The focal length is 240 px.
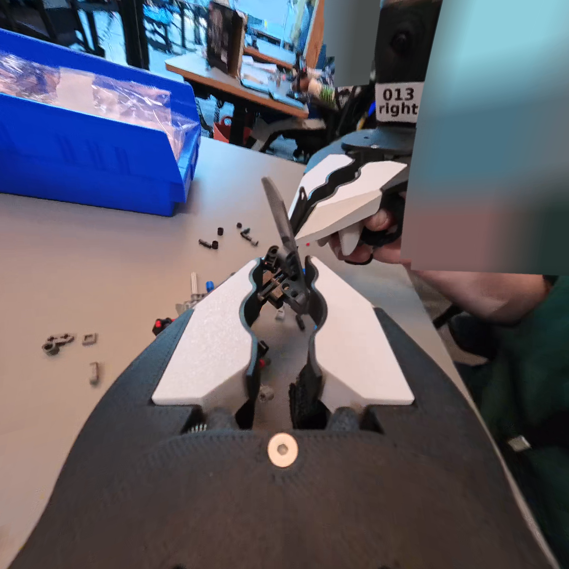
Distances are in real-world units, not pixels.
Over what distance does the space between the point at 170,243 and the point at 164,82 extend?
264mm

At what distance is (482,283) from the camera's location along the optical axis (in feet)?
0.931

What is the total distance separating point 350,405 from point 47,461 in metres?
0.180

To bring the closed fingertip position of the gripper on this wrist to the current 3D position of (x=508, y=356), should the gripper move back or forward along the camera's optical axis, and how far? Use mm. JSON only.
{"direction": "forward", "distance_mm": 129}

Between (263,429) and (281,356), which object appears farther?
(281,356)

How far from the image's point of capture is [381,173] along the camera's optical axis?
0.164 m

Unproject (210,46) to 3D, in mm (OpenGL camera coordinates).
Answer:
(-435, 1402, -1404)

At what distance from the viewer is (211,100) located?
9.508ft

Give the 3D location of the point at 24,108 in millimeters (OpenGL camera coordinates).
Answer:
(-215, 145, -197)

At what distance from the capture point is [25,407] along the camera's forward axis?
0.147m

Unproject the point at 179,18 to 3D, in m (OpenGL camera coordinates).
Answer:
(-1.940, 4.911, -4.408)

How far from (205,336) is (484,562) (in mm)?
77

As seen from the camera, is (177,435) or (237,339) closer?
(177,435)

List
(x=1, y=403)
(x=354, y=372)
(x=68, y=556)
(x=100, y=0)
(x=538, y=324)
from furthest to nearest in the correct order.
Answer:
(x=100, y=0)
(x=538, y=324)
(x=1, y=403)
(x=354, y=372)
(x=68, y=556)

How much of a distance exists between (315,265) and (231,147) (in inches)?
19.28

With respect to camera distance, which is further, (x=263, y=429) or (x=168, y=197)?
(x=168, y=197)

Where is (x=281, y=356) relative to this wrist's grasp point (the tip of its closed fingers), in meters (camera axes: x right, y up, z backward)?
(-0.003, -0.081, -0.065)

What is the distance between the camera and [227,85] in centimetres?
122.1

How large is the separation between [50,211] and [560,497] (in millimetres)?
545

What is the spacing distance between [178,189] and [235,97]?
137.4cm

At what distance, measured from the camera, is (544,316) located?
26.2 cm

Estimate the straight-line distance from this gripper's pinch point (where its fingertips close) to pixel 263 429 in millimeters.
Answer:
125

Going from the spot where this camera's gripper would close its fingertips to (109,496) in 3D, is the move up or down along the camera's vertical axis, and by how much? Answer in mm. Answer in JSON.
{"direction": "down", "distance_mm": 54}

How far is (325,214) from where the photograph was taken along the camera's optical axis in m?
0.144

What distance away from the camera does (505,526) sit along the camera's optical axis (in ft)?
0.140

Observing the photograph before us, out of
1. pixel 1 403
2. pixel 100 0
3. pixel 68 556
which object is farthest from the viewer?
pixel 100 0

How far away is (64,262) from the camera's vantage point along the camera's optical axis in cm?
22.1
